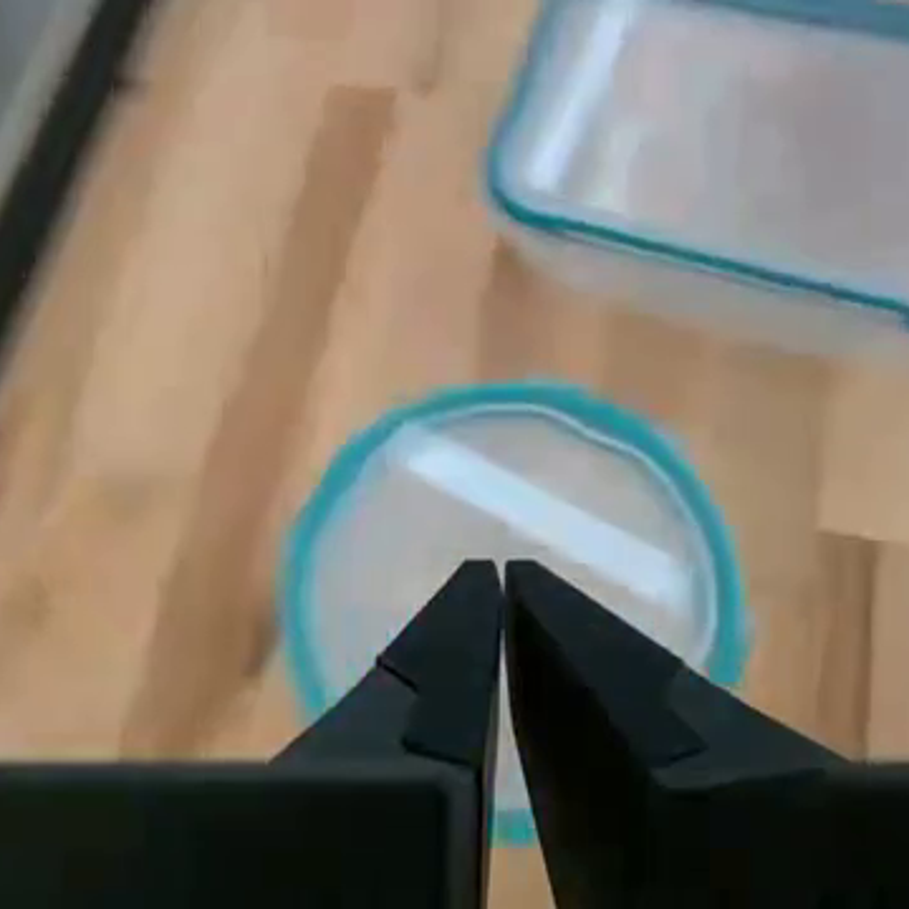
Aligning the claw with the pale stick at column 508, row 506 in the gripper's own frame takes 0.8 centimetres to the right and 2.6 centimetres down.
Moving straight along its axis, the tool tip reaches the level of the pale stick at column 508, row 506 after 9.4 centimetres.
